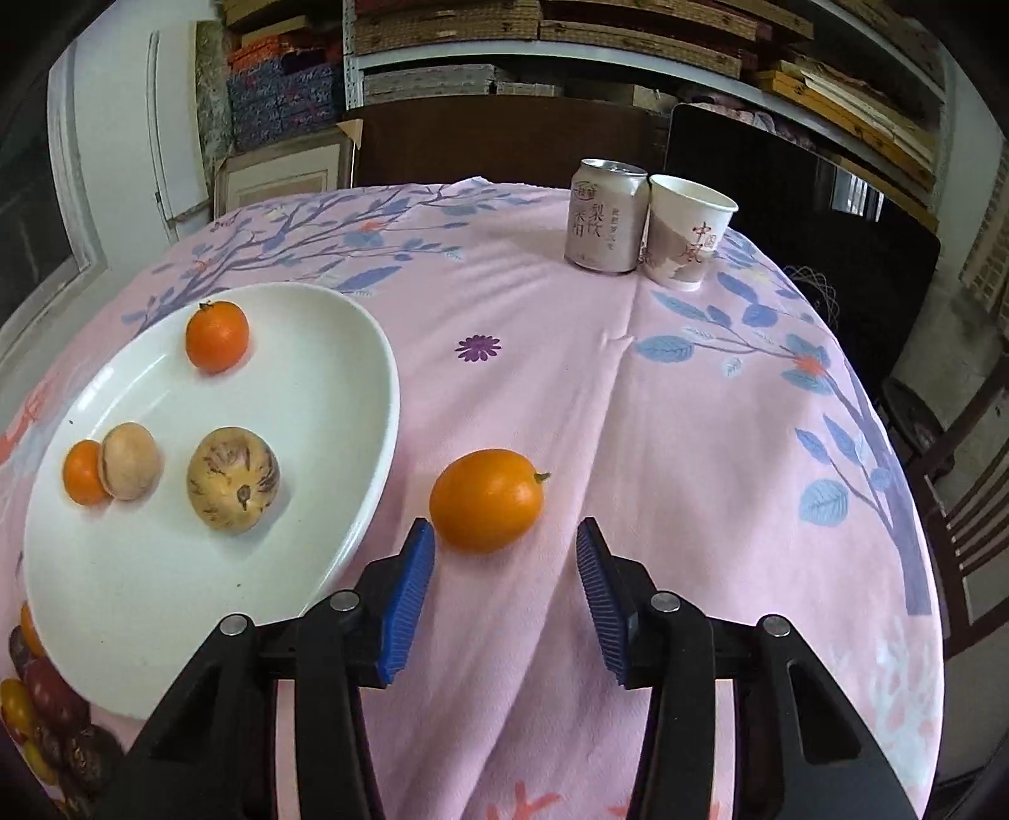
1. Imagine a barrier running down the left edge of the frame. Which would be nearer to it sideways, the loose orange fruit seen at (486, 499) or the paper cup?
The loose orange fruit
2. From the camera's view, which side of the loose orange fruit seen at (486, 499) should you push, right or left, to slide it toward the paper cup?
Left
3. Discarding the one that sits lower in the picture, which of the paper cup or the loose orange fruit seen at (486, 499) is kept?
The paper cup
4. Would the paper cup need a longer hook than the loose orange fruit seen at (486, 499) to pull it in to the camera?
Yes
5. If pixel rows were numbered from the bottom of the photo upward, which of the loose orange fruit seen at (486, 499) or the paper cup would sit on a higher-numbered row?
The paper cup
